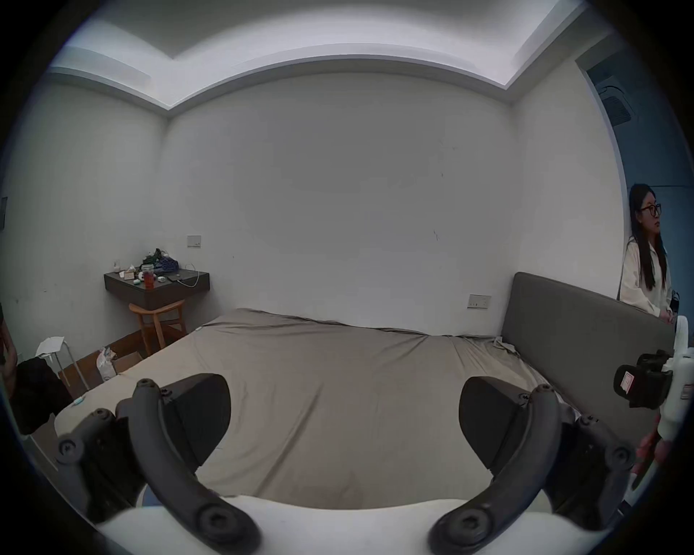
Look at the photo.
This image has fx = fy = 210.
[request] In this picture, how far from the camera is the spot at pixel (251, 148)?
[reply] I'd estimate 1195 mm.
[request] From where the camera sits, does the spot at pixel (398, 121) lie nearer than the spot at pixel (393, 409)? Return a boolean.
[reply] false
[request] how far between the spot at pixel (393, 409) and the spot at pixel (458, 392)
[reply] roughly 315 mm
